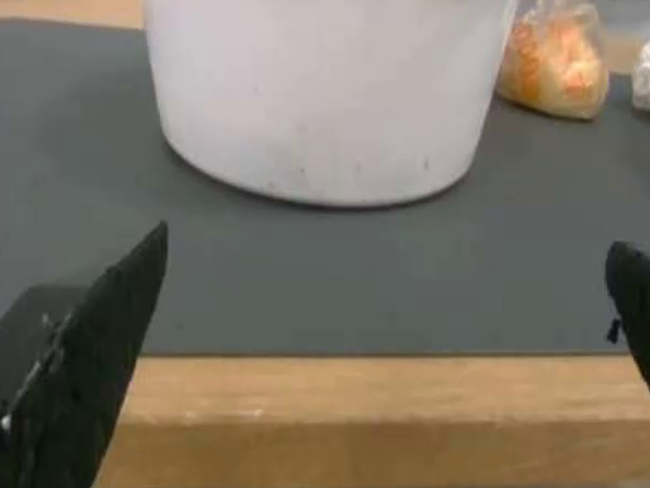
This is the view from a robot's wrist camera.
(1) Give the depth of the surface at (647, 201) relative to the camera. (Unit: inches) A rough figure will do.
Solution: 13 inches
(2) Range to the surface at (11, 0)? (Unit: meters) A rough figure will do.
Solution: 0.58 meters
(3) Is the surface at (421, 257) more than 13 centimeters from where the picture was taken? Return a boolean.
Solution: true
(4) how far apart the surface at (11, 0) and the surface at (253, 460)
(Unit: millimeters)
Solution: 568 millimeters
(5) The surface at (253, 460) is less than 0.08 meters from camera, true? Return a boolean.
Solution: false
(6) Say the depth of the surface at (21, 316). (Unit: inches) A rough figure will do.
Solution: 4 inches
